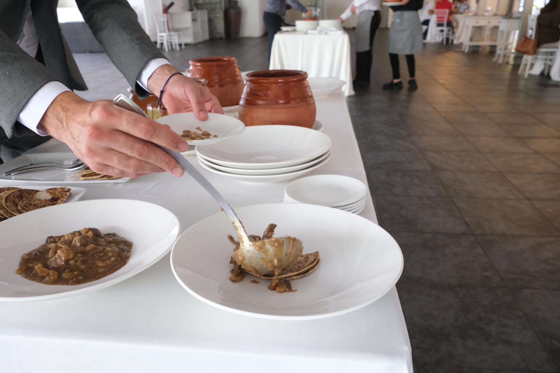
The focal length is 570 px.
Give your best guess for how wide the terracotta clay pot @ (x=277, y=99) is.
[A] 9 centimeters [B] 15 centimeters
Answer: [B] 15 centimeters
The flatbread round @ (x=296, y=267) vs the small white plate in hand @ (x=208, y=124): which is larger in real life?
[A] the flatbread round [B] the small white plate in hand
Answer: [B] the small white plate in hand
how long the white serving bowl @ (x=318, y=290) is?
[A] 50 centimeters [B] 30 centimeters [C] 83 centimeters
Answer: [B] 30 centimeters
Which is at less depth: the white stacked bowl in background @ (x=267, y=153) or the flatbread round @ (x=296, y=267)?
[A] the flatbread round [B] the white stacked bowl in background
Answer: [A] the flatbread round
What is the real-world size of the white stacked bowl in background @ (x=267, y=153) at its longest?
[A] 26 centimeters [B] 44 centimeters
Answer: [A] 26 centimeters
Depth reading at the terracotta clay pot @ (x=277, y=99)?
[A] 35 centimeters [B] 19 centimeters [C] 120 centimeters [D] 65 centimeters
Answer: [C] 120 centimeters
